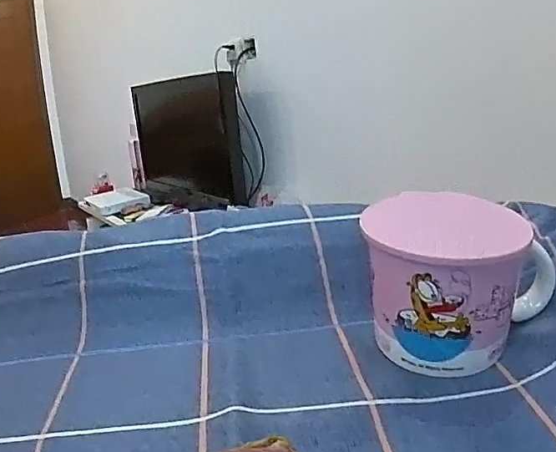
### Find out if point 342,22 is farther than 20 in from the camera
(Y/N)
Y.

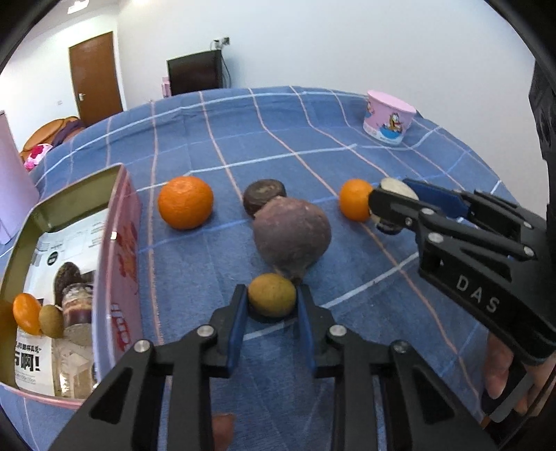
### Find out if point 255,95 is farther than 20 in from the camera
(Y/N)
N.

